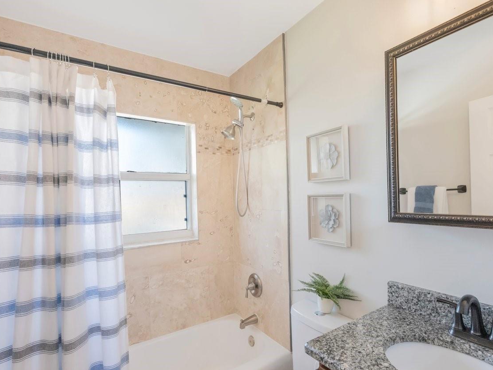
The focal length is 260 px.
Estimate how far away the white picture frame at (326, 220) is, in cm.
145.1
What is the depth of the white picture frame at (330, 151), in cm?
144.5
